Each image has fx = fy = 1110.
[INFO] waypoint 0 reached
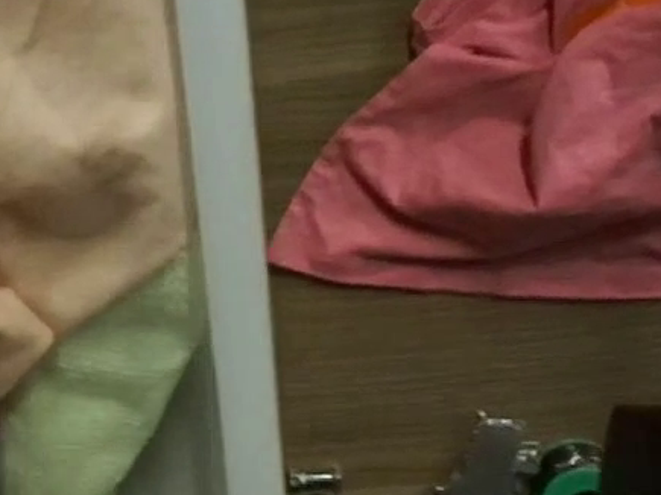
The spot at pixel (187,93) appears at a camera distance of 24.2 centimetres.
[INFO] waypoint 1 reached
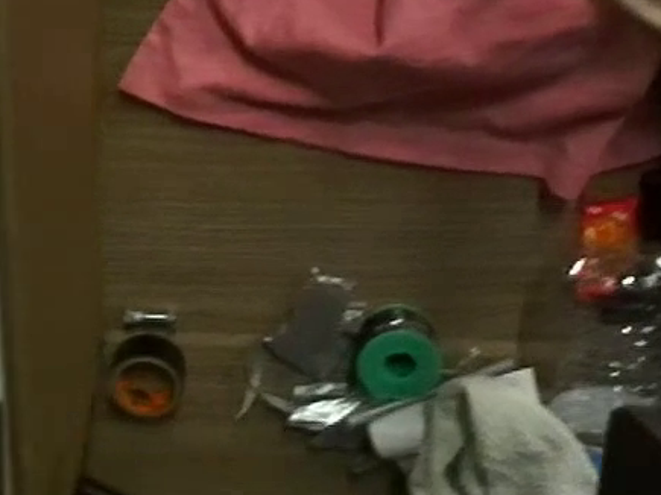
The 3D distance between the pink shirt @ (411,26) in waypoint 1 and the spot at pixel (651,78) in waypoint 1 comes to 12.4 centimetres.
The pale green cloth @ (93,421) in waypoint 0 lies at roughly 32.5 centimetres from the camera.
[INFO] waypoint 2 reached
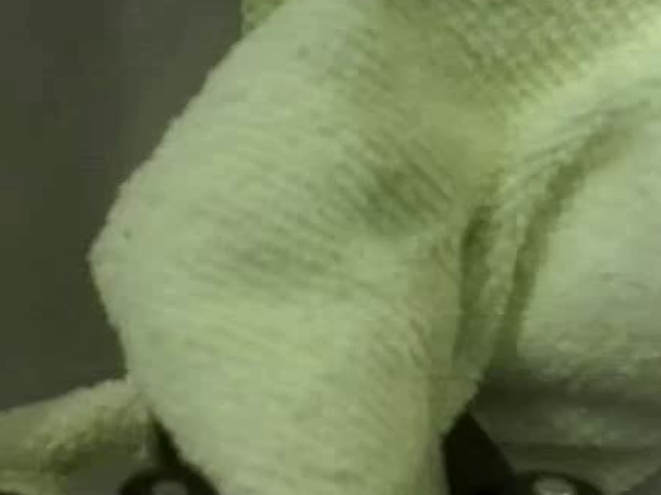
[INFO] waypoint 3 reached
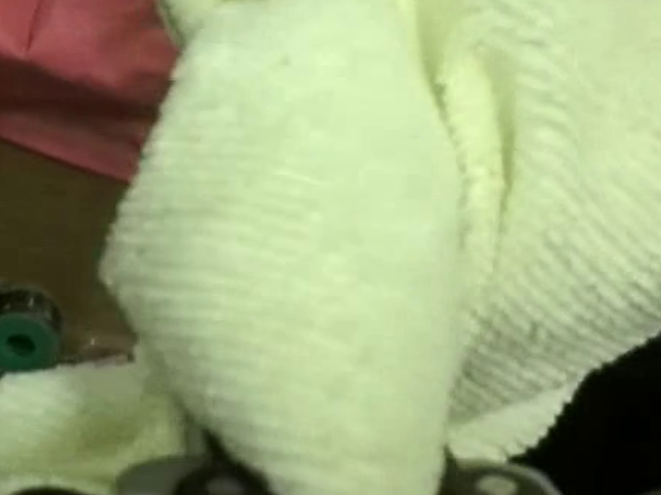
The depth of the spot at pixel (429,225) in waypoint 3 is 14.3 centimetres.
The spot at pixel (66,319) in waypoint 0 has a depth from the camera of 29.6 centimetres.
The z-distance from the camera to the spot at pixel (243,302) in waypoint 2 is 12.9 centimetres.
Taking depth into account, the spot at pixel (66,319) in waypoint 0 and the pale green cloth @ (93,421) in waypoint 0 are 4.3 centimetres apart.
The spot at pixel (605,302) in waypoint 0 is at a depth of 68.4 centimetres.
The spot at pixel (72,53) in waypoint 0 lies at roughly 26.3 centimetres from the camera.
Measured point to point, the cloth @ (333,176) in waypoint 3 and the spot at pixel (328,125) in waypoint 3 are 0.7 centimetres apart.
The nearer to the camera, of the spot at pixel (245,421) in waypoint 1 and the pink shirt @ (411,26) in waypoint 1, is the pink shirt @ (411,26) in waypoint 1.
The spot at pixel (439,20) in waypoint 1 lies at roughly 58.6 centimetres from the camera.
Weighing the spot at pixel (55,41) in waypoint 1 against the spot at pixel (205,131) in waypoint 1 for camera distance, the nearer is the spot at pixel (55,41) in waypoint 1.
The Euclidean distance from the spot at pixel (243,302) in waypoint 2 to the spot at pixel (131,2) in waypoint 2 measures 5.1 centimetres.
